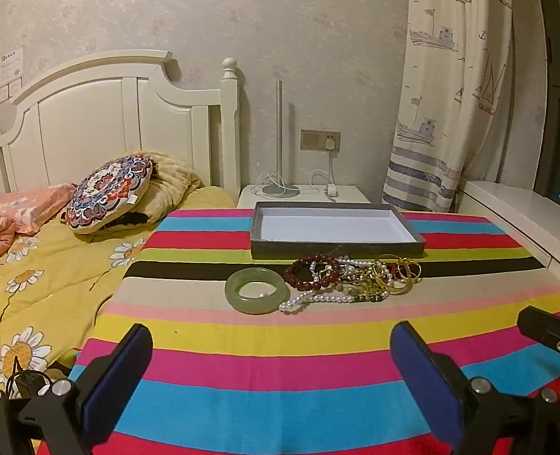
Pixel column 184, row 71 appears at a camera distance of 1.079 metres.
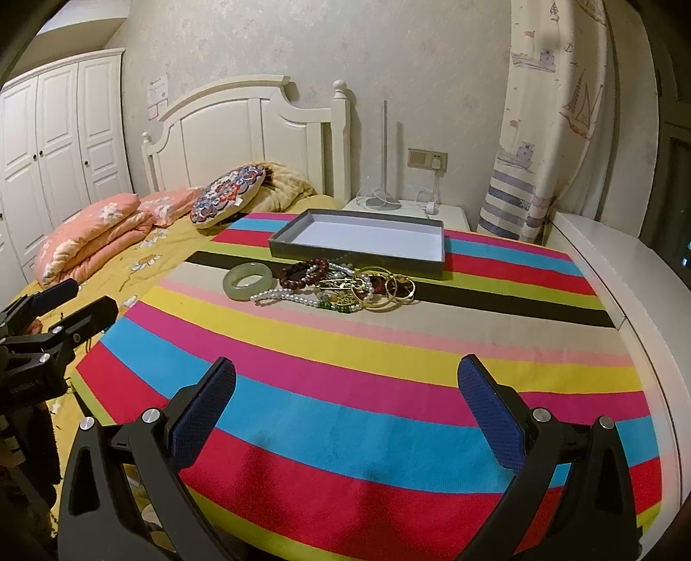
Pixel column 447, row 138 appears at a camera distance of 0.974 metres.
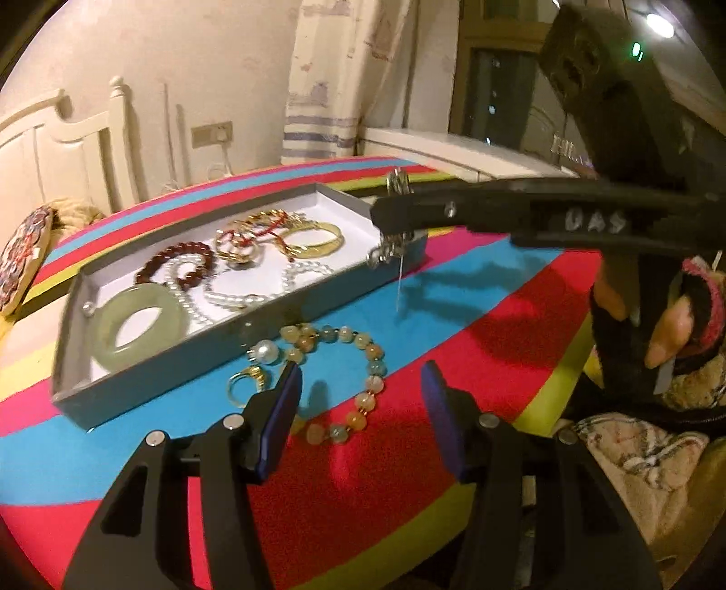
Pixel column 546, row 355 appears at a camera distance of 0.162 metres.
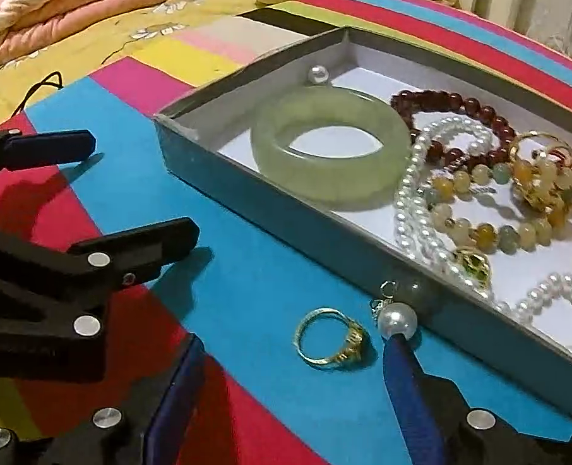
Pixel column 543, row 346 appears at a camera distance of 0.095 metres.
